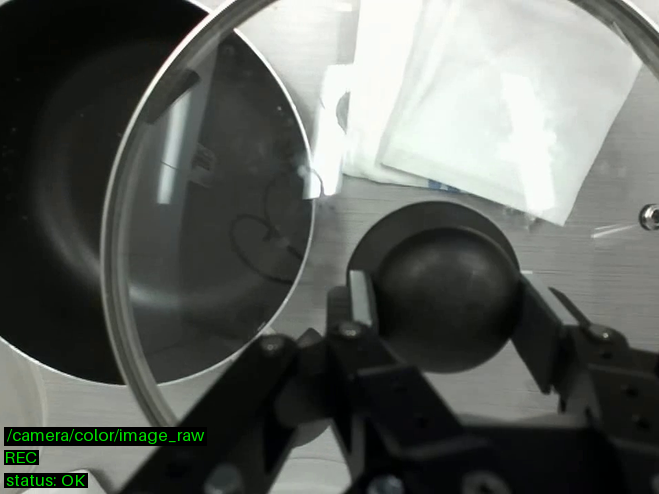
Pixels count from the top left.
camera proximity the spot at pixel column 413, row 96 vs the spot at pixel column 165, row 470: the spot at pixel column 165, row 470
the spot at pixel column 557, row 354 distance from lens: 131 millimetres
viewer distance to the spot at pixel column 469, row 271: 146 millimetres
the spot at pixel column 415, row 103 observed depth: 360 millimetres
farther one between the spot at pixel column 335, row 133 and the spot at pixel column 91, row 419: the spot at pixel column 91, row 419
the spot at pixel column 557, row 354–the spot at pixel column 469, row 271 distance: 32 millimetres
